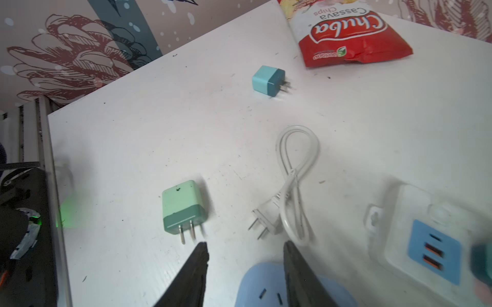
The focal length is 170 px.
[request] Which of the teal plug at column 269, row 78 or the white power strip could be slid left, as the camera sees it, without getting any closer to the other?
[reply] The teal plug
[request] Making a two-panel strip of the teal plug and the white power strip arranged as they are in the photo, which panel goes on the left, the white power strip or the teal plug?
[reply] The teal plug
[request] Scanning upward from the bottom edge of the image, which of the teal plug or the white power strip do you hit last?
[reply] The teal plug
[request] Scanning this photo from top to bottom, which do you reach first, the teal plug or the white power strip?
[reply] The teal plug
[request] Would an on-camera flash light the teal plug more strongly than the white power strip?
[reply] No
